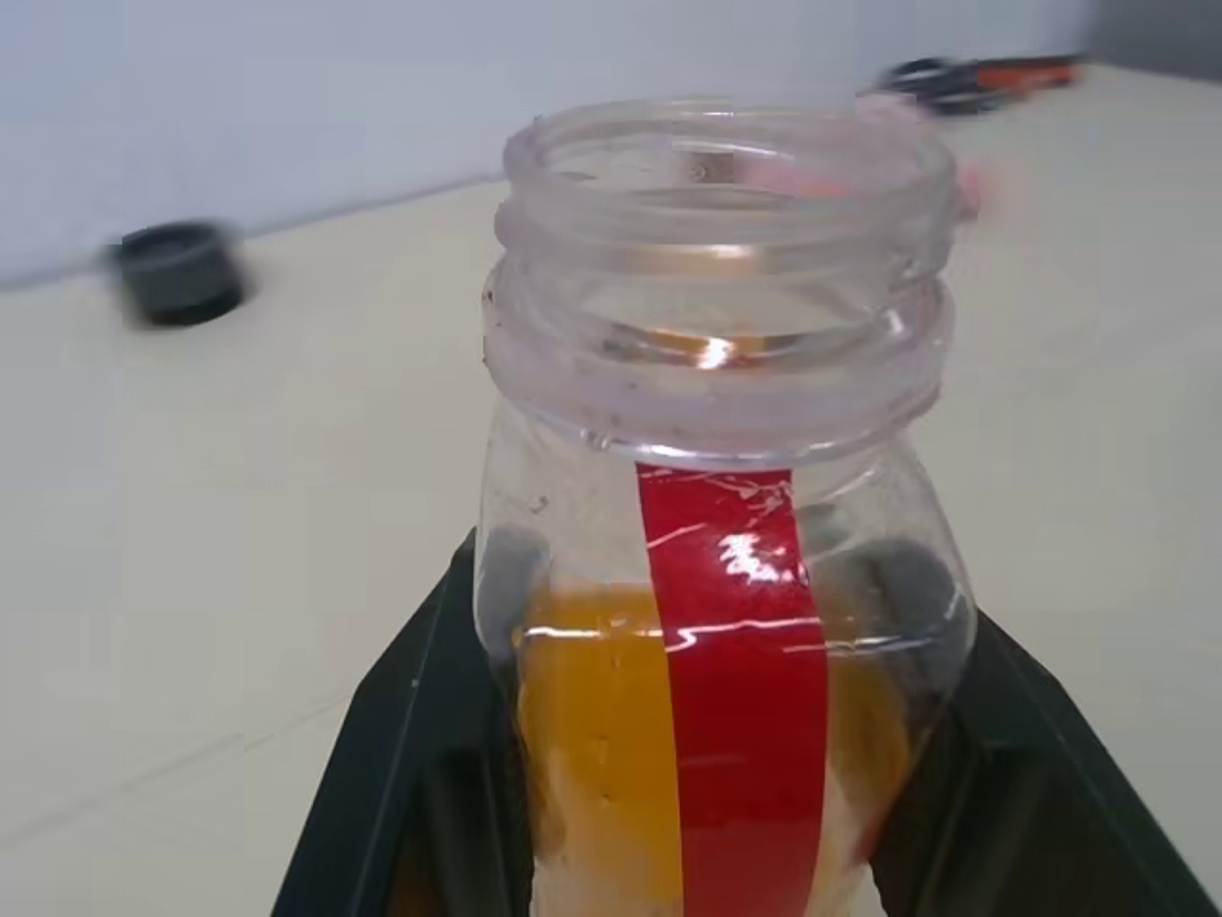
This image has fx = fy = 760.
Q: If I tell a helper to swap the dark round cap near <180, 276> with the red strip, in which direction would they carry the red strip across the image, right or left?
A: Left.
Q: When painting this scene from back to front, would the dark round cap near <180, 276> be painted before the red strip?
A: Yes.
Q: If I tell a helper to swap the red strip with the dark round cap near <180, 276>, in which direction would they carry the red strip across the image, left or right?
A: Left.
Q: Subtracting the camera distance of the dark round cap near <180, 276> from that of the red strip, is the result negative or positive?
A: Negative.
Q: If y counts upward from the bottom of the image, does min(y of the red strip, y of the dark round cap near <180, 276>) equal the y of the red strip?
A: Yes.
